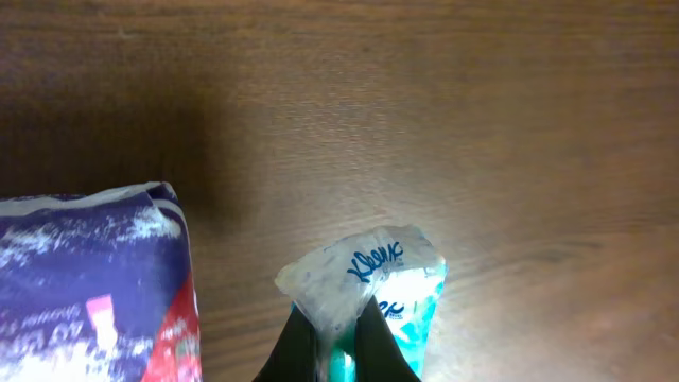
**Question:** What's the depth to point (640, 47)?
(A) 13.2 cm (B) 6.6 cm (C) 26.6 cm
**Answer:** (C)

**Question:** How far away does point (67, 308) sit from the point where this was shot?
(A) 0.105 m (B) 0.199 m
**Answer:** (A)

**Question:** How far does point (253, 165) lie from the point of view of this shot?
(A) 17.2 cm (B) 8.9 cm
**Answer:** (A)

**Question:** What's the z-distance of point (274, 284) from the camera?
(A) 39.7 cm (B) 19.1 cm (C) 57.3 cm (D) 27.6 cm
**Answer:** (B)

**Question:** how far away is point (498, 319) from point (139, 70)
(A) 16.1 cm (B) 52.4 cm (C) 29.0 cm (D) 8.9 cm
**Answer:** (C)

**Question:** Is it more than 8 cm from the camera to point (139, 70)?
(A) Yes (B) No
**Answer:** (A)

